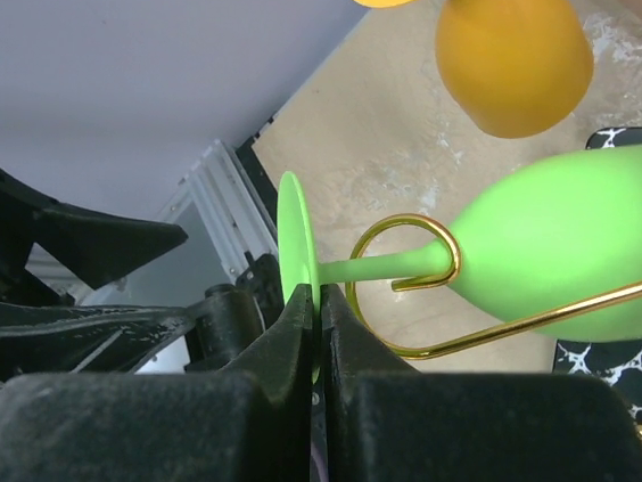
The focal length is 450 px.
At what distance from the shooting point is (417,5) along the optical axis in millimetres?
497

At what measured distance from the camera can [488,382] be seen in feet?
0.111

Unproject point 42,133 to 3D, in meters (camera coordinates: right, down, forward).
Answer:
(-0.316, -0.121, 0.503)

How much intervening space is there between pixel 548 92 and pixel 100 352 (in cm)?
28.1

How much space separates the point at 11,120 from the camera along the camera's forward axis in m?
0.472

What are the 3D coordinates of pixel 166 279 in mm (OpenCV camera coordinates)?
(-239, 60, 691)

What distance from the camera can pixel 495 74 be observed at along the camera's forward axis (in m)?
0.238

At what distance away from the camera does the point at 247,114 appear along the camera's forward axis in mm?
629

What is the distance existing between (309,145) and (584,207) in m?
0.442

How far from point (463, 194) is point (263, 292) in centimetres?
26.9

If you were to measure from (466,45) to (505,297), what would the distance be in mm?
140

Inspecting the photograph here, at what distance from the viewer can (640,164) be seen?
155 millimetres

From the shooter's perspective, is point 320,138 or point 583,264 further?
point 320,138

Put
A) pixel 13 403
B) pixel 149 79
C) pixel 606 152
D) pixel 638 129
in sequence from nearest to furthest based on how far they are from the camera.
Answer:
pixel 13 403 < pixel 606 152 < pixel 638 129 < pixel 149 79

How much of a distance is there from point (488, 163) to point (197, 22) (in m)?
0.342

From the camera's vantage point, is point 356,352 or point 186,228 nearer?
point 356,352

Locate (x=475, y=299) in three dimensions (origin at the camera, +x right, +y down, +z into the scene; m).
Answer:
(0.058, 0.022, 0.169)

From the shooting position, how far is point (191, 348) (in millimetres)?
423

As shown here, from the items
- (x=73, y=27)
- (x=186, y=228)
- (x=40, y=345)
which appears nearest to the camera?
(x=40, y=345)

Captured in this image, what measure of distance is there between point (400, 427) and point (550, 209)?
0.468 ft

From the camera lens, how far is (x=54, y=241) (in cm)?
27.9

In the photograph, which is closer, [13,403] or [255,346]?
[13,403]

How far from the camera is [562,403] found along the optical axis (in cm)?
3.3
